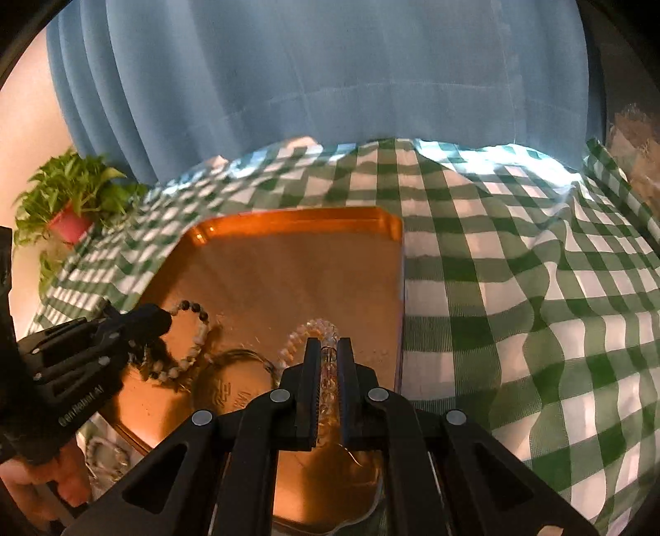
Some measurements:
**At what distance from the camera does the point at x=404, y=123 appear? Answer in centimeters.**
Around 30.3 centimeters.

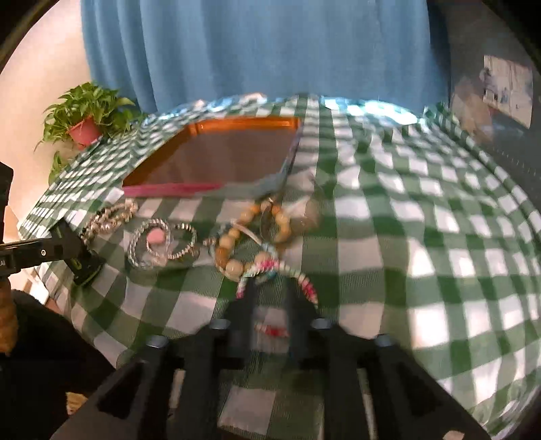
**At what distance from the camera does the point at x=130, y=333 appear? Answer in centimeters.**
Around 11.8 centimeters.

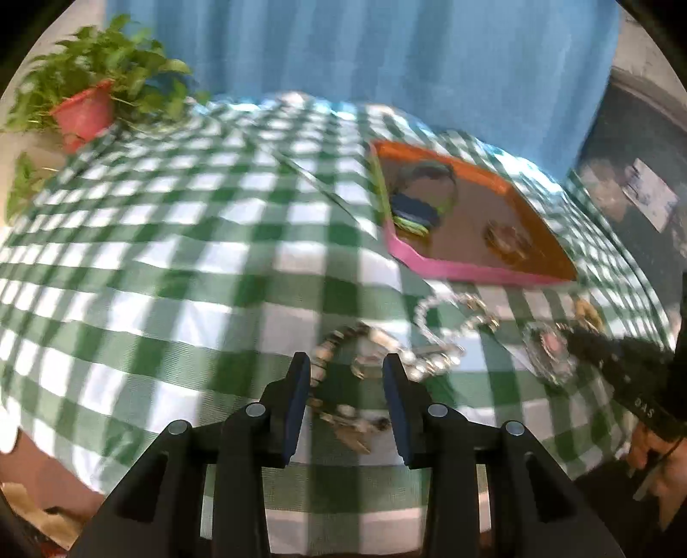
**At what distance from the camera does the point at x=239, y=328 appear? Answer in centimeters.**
Around 14.7 centimeters.

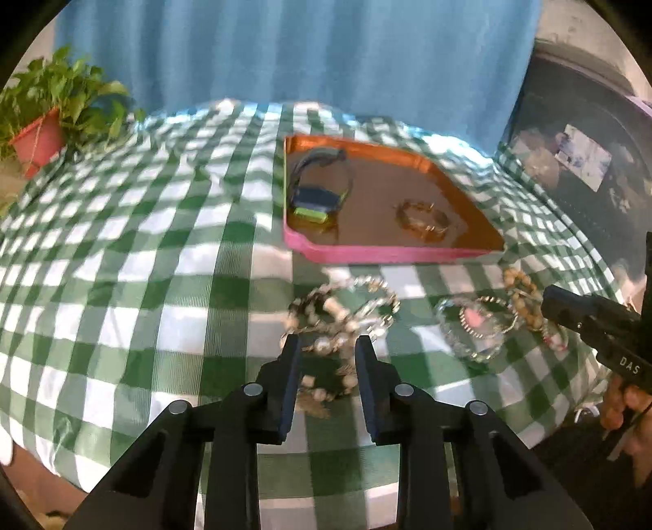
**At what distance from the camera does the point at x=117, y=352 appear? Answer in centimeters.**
Around 11.6 centimeters.

